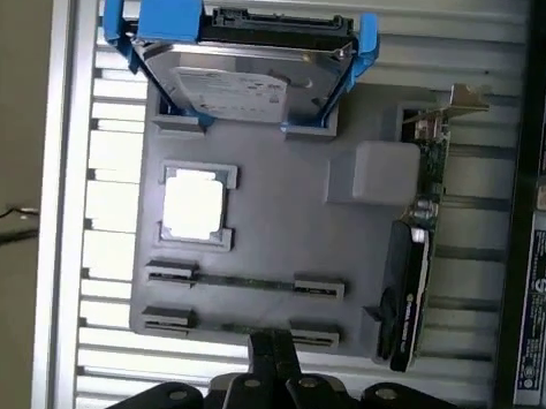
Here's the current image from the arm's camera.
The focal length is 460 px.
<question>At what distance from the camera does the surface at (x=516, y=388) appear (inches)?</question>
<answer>The surface at (x=516, y=388) appears at a camera distance of 13.5 inches.</answer>
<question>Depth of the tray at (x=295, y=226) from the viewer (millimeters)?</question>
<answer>Relative to the camera, the tray at (x=295, y=226) sits at a depth of 343 millimeters.</answer>
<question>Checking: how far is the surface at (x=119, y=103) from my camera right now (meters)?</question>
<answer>The surface at (x=119, y=103) has a depth from the camera of 0.348 meters.</answer>
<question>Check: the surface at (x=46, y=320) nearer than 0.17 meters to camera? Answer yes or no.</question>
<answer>no</answer>
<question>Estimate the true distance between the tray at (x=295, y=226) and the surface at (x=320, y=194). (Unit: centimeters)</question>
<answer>The distance separating the tray at (x=295, y=226) and the surface at (x=320, y=194) is roughly 3.1 centimeters.</answer>
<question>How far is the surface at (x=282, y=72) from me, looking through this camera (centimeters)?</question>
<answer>The surface at (x=282, y=72) has a depth from the camera of 21.8 centimeters.</answer>
